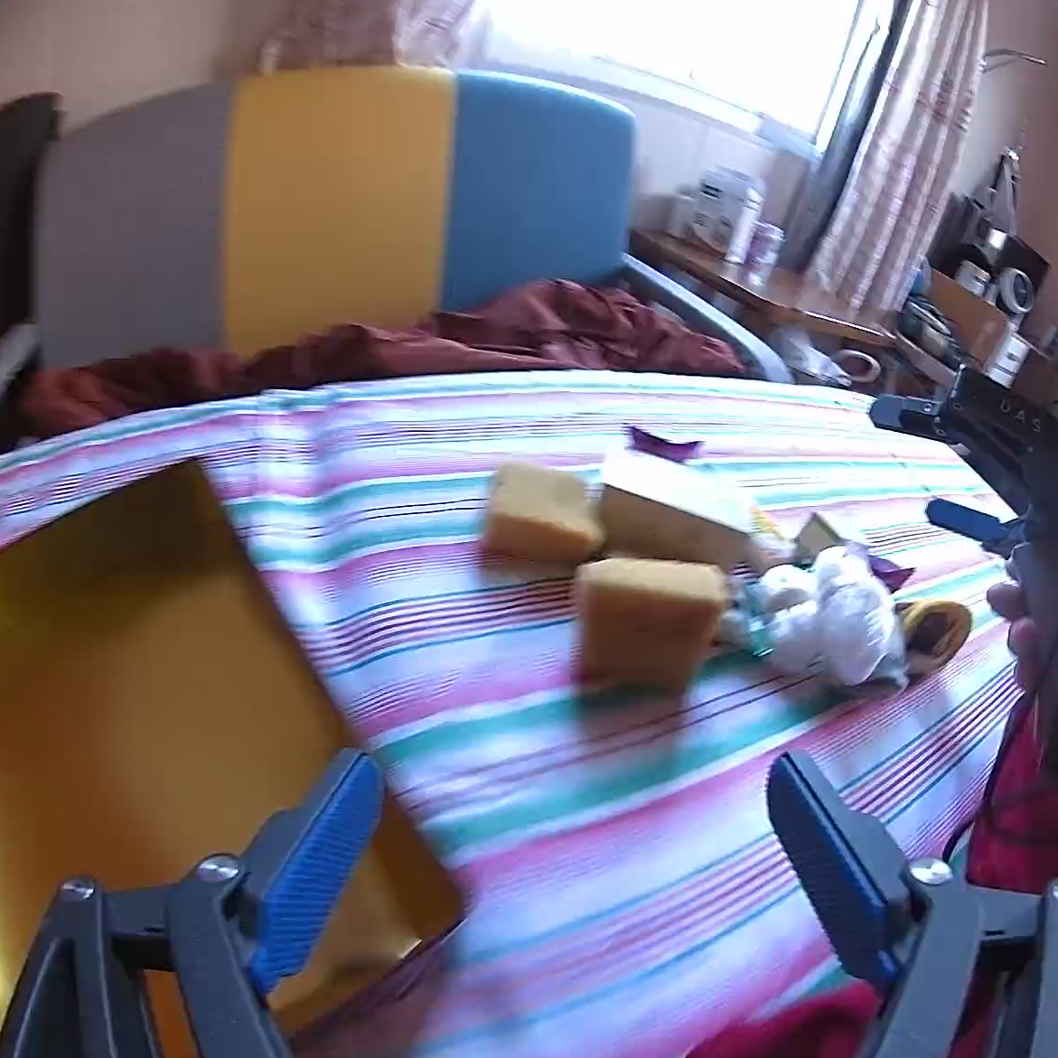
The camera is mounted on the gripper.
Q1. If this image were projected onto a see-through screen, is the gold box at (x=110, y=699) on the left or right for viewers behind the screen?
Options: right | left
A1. right

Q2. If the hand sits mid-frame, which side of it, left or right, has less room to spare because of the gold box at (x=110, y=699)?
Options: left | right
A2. left

